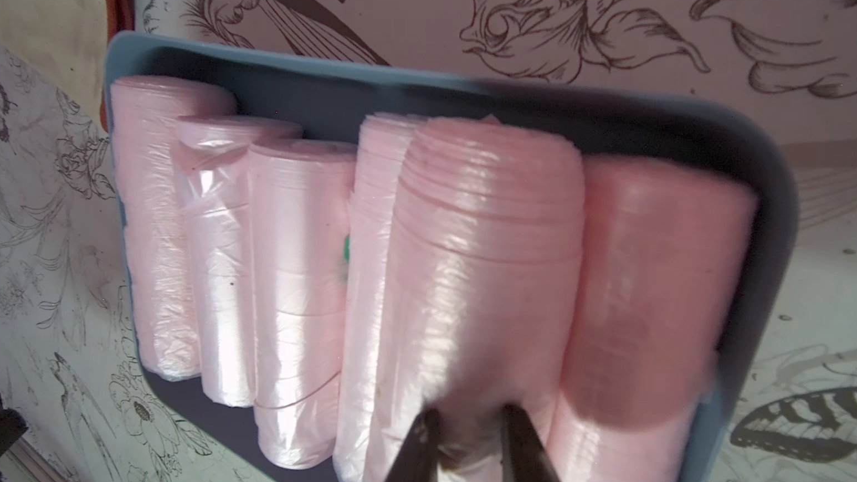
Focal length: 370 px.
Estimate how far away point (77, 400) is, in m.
0.376
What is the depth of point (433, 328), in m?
0.092
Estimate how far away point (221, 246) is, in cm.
15.5
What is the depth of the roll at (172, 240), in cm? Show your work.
True size ≈ 13.8 cm
Edge pixels: (172, 77), (172, 380)
Size in pixels = 380 − 77 = 303 px
Distance = focal length × true size ÷ size in pixels = 370 × 13.8 ÷ 303 = 16.9 cm
